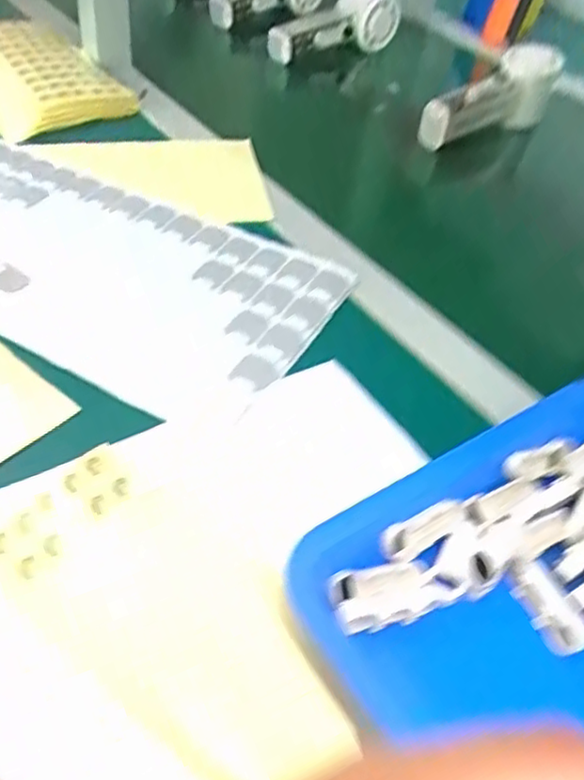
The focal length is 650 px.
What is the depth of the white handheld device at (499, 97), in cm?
64.2
